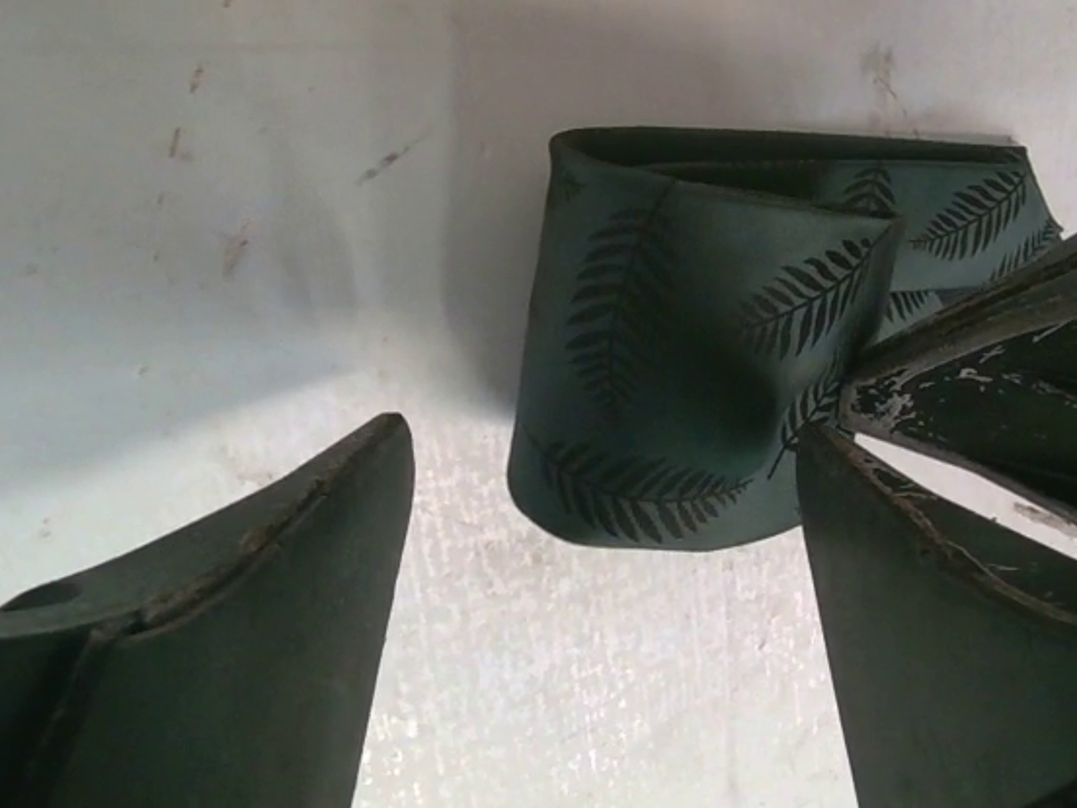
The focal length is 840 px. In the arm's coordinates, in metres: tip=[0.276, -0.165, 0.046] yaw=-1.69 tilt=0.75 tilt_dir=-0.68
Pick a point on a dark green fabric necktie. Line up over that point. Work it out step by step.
Dark green fabric necktie: pixel (752, 250)
Spot straight below the gripper: (596, 441)
Error right in the image ≈ 0.020 m
Error up in the image ≈ 0.035 m
Image right, in the arm's axes = (cos(yaw), sin(yaw)) = (cos(-1.69), sin(-1.69)) = (-0.119, -0.993)
Image up, in the arm's axes = (-sin(yaw), cos(yaw)) = (0.993, -0.119)
Move = error right · image right + error up · image up = 0.020 · (-0.119, -0.993) + 0.035 · (0.993, -0.119) = (0.032, -0.024) m
Target = tip + move = (0.276, -0.165) + (0.032, -0.024) = (0.308, -0.189) m
Length of the move = √(0.032² + (-0.024)²) = 0.040 m
Lined up already (within 0.02 m)? 0.040 ≥ 0.02, so no
